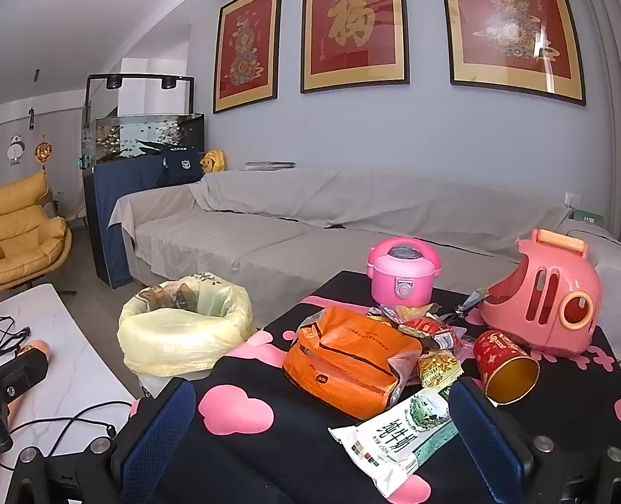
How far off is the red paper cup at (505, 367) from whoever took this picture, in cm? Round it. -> Around 27 cm
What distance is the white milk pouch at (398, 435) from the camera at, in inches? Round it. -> Around 9 in
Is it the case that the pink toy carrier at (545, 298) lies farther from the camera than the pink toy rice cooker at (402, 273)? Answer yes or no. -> No
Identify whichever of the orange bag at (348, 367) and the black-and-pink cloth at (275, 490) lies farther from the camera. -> The orange bag
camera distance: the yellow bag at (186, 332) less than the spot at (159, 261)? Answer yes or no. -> Yes
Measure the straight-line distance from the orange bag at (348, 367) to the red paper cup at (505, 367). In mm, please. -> Around 182 mm
